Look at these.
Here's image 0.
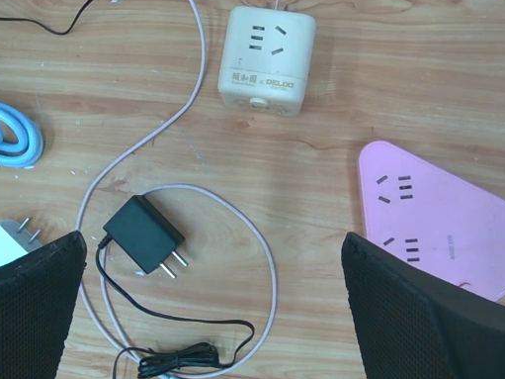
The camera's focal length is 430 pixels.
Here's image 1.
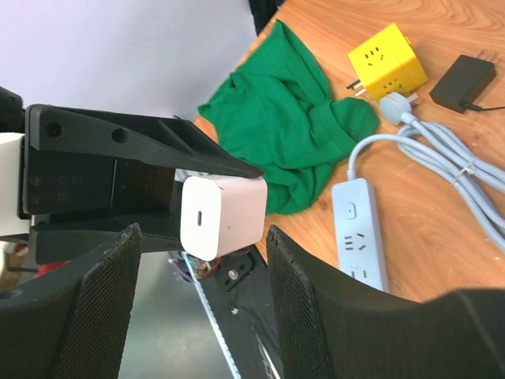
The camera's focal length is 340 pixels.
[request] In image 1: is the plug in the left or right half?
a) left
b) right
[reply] b
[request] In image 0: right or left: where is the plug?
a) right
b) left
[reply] b
